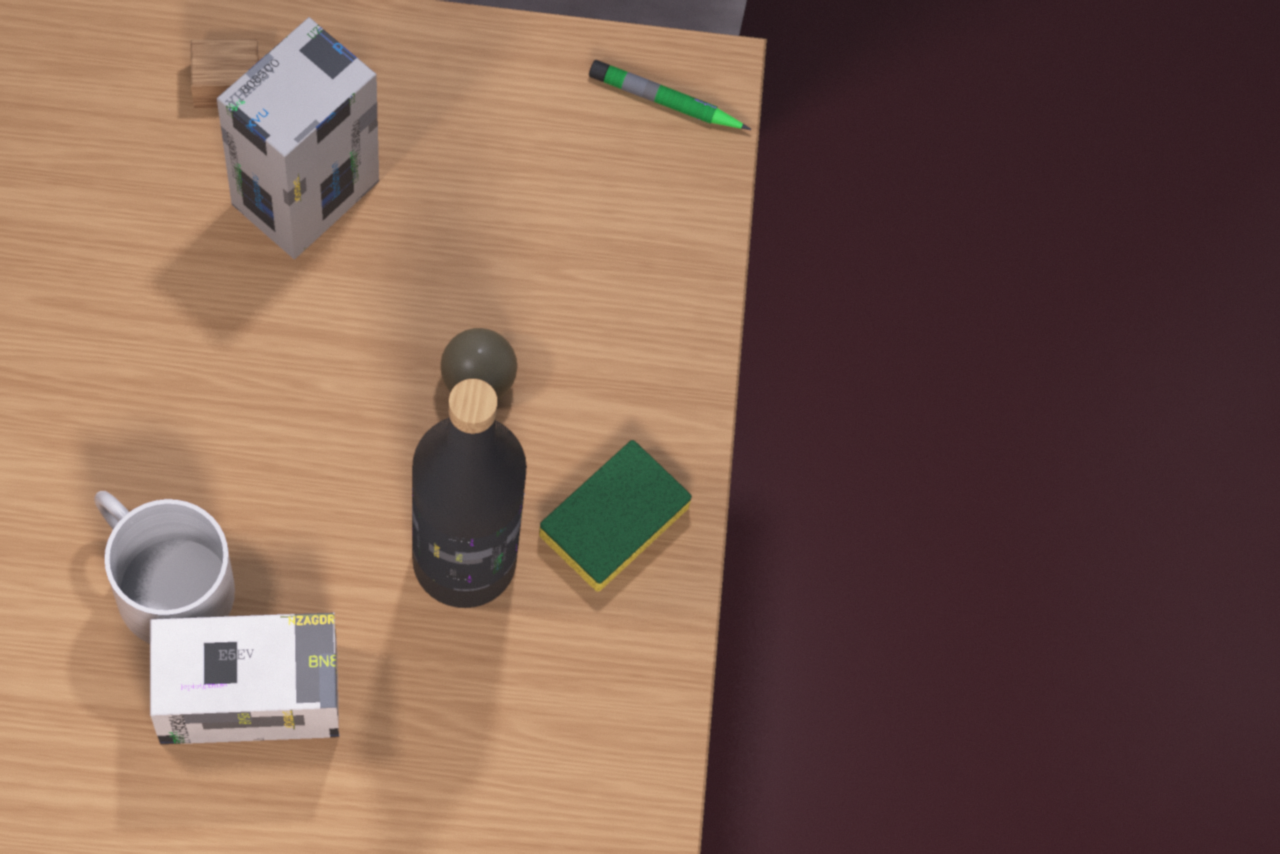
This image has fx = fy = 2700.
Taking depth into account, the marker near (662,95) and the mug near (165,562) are 0.53 meters apart.
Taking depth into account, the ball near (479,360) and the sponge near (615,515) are 0.15 meters apart.
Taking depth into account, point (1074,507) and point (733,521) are 0.36 meters apart.
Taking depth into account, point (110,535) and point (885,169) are 1.32 meters apart.
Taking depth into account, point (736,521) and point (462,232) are 0.82 meters apart.
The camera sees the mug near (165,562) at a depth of 1.94 meters.
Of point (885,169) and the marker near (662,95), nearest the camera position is the marker near (662,95).
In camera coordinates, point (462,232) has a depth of 2.06 meters.
